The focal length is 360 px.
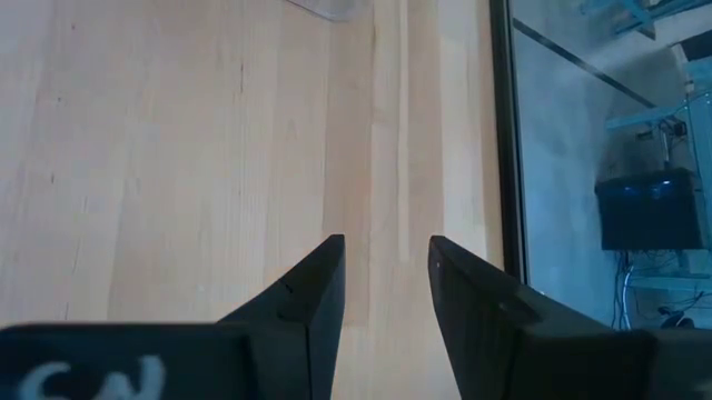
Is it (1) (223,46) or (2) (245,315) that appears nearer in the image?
(2) (245,315)

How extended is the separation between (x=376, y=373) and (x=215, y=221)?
181 mm

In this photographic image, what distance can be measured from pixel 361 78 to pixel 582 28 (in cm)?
343.2

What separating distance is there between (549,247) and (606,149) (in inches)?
50.45

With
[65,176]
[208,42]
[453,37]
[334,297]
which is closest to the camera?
[334,297]

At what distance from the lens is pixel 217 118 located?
10.24 inches

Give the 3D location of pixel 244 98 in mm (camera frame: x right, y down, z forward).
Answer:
(-83, -77, 274)

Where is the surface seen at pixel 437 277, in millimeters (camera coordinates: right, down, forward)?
(23, 21, 100)

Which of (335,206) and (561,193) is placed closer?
(335,206)

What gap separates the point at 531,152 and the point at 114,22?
7.811ft

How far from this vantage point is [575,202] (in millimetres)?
2489

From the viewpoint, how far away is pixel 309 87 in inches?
12.14

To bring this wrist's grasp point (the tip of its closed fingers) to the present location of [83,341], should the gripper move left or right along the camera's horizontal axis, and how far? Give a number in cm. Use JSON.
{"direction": "left", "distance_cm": 3.7}

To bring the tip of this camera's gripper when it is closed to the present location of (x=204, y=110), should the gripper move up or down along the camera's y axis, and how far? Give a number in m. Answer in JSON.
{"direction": "up", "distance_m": 0.082}

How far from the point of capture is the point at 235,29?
278 millimetres

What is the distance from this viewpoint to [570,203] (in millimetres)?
2436

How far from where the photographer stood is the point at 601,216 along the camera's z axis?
2709 mm

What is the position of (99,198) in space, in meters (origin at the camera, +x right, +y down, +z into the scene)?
(-0.151, -0.001, 0.213)

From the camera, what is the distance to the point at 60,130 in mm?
208

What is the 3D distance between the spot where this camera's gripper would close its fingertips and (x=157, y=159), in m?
0.191

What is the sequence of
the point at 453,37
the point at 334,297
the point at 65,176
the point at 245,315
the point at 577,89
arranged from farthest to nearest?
1. the point at 577,89
2. the point at 453,37
3. the point at 65,176
4. the point at 334,297
5. the point at 245,315

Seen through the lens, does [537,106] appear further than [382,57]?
Yes

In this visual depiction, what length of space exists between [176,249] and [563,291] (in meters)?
2.509

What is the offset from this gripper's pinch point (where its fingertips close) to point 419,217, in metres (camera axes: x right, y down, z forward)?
(0.053, -0.002, 0.248)

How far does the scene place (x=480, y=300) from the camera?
2.92 inches

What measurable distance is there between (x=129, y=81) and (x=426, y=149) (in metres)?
0.264

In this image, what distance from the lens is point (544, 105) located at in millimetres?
2427
